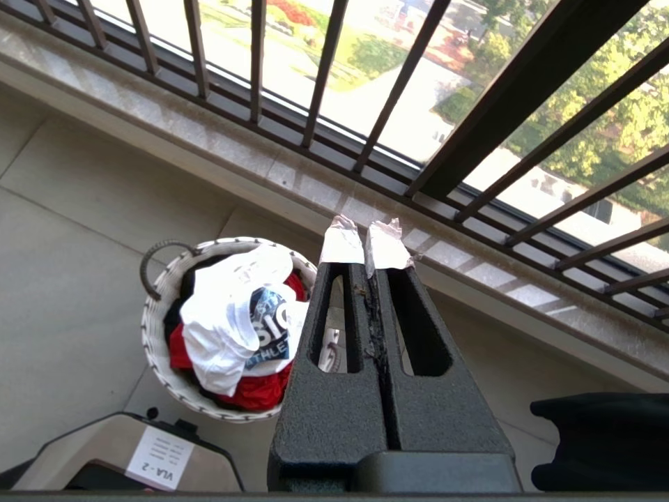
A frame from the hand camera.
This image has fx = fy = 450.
Question: distance from camera to the tiled floor at <2, 293>? No need to be exact.
Answer: approximately 99 cm

Question: What's the depth to pixel <76, 244>? No need to be exact.
Answer: approximately 102 cm

Question: Check whether the distance from the camera to pixel <45, 257> exceeds 62 cm.
Answer: yes

Question: Give me the range from the camera to pixel <657, 347>. No need to be exact.
Answer: approximately 95 cm

Question: Taking pixel <345, 132> as the closer one, how much farther is pixel <239, 213>? No need to be exact.
Answer: approximately 21 cm

Question: Find the distance between pixel <139, 361> and the camera. No need to be exact.
Answer: approximately 102 cm

